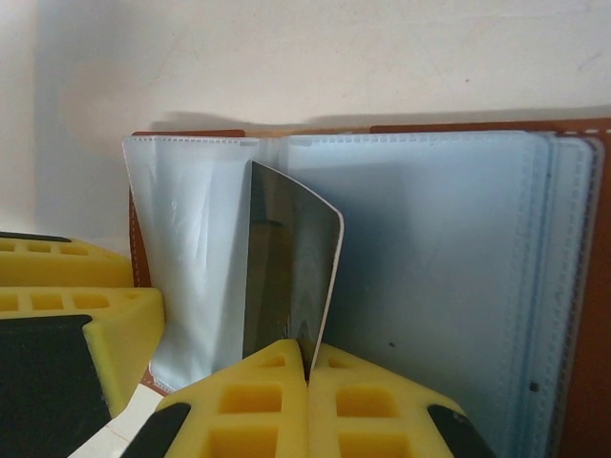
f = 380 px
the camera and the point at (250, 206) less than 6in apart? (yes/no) Yes.
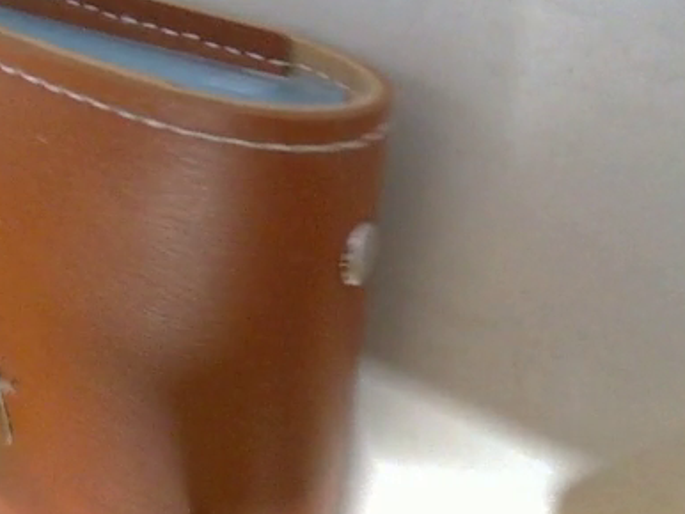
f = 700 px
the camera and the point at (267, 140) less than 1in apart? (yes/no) No.
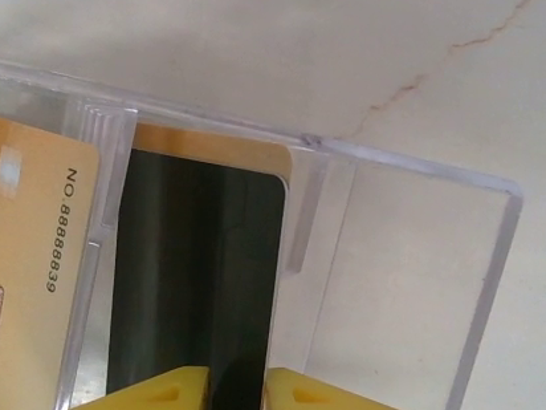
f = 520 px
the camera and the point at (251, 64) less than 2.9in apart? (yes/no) No.
